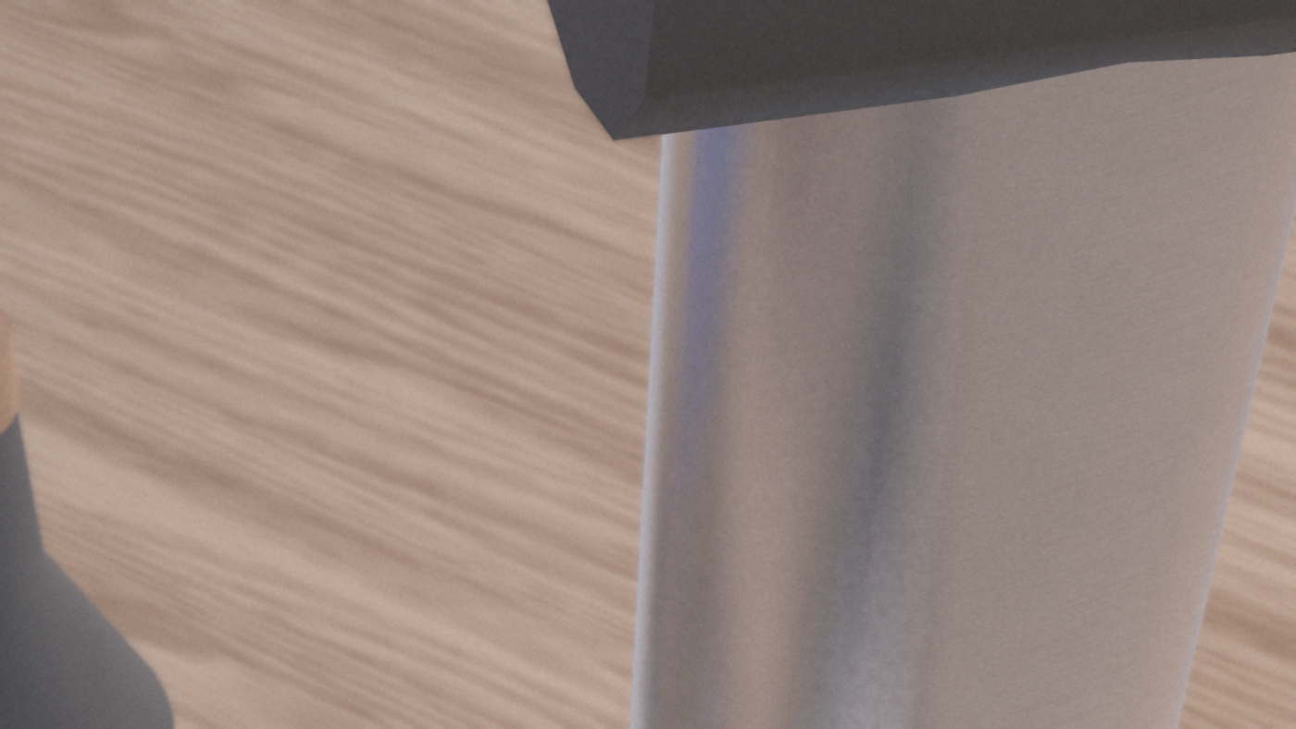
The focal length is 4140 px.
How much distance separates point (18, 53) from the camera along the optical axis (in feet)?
7.802

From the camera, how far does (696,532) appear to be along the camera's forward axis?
0.460m

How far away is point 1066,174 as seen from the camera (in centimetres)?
39.3

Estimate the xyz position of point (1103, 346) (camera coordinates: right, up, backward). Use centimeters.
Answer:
(4.6, 0.2, -41.4)

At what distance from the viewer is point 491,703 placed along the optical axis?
79.70 inches

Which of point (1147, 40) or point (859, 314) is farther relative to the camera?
point (859, 314)

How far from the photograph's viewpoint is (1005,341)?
41.1 cm

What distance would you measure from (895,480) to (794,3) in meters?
0.088

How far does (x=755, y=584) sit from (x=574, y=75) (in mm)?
79

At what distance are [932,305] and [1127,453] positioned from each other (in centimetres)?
3.5

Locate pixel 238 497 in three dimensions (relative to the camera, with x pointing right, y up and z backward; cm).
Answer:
(-21.0, -6.8, -212.3)

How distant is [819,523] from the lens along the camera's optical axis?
44.0 centimetres

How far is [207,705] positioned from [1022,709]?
1.588 m

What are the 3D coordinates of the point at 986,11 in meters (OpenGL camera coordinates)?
(0.029, 0.031, -0.360)

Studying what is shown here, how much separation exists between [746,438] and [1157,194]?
61 mm

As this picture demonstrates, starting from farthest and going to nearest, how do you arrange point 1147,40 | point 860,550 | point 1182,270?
point 860,550 > point 1182,270 > point 1147,40

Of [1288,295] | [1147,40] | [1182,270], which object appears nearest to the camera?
[1147,40]

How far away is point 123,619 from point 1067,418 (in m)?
1.673

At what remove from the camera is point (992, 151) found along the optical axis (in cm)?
39.1

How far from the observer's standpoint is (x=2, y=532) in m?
0.791

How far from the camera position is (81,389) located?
217.9cm

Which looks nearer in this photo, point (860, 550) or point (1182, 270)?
point (1182, 270)
